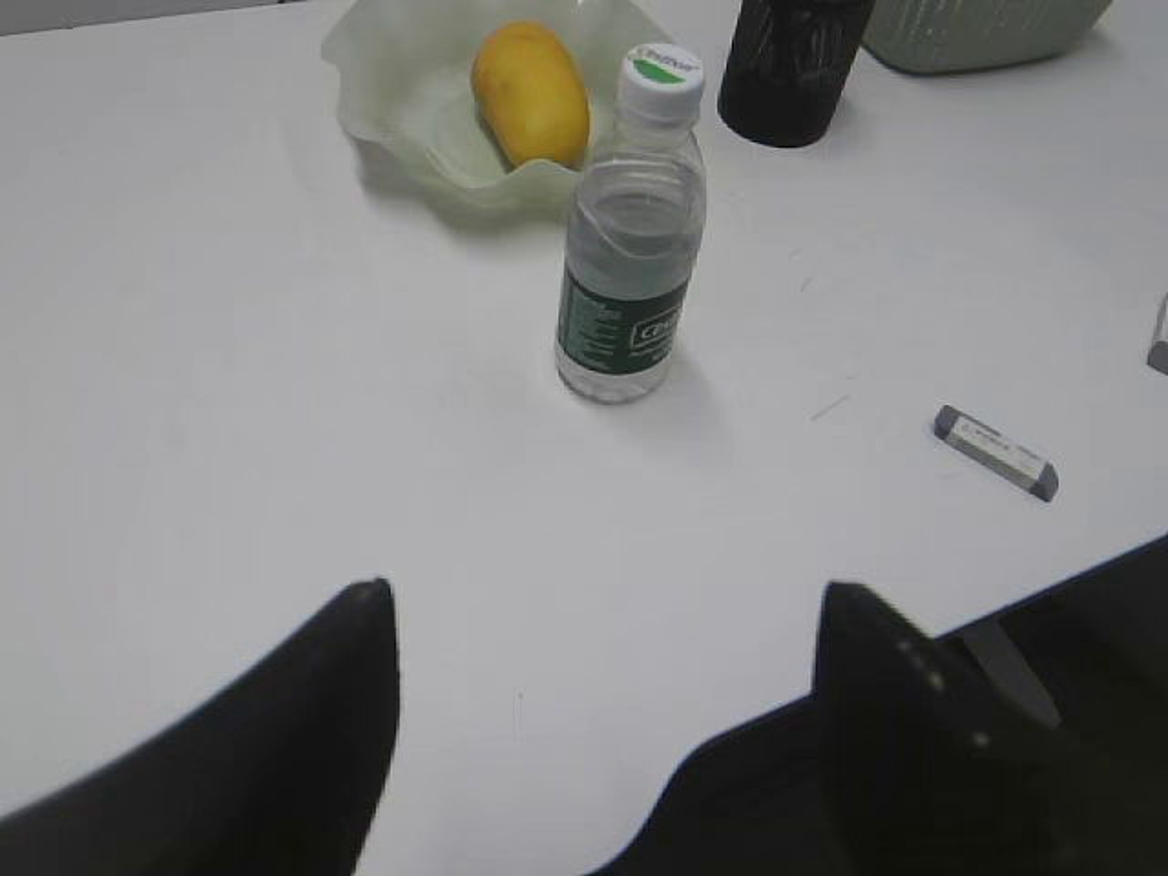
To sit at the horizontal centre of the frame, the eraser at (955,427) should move left.
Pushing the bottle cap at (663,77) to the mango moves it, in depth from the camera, farther
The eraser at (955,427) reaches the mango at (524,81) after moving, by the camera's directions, 8.5 inches to the left, 7.7 inches up and 2.7 inches forward.
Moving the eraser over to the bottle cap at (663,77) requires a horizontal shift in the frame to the left.
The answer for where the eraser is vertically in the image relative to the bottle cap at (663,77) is down.
